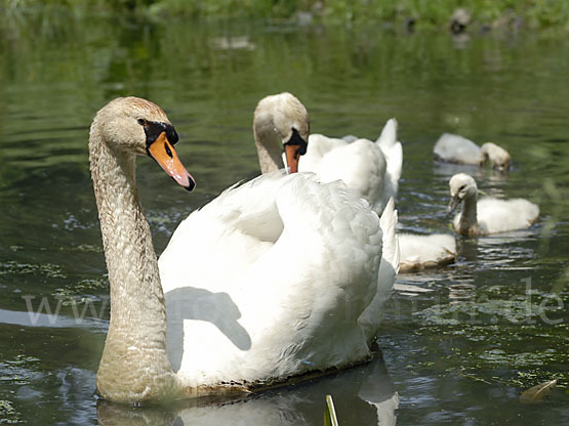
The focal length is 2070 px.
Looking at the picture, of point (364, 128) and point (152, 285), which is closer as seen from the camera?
point (152, 285)

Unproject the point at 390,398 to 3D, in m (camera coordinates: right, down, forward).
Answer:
(0.53, 0.94, 10.44)

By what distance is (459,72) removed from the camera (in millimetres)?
37207

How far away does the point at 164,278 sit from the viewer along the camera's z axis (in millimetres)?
11378

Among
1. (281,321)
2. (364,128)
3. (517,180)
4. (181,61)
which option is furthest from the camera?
(181,61)

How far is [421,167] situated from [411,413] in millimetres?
11857

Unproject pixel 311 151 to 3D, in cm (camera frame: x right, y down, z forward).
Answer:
(23, -53, 1751)

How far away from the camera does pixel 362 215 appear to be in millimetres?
11045

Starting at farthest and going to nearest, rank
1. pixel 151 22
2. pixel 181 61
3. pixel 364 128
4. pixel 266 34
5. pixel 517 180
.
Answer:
pixel 151 22
pixel 266 34
pixel 181 61
pixel 364 128
pixel 517 180

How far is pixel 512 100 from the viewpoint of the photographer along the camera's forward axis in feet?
98.9

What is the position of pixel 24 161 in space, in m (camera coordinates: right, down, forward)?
(-2.82, -0.56, 22.43)

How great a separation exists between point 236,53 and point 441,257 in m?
30.3

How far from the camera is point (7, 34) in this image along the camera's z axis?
2208 inches

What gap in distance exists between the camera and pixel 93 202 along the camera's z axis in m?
18.7

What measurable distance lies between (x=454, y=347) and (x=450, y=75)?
24964mm

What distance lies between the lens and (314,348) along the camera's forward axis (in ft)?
34.9

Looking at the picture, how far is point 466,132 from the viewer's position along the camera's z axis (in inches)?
1015

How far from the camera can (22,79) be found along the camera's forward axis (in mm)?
37330

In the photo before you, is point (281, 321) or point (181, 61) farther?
point (181, 61)

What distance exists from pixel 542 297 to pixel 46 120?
15.5 meters

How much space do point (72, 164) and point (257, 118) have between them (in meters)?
6.55

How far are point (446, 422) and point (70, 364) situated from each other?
107 inches

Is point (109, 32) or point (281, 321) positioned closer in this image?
point (281, 321)
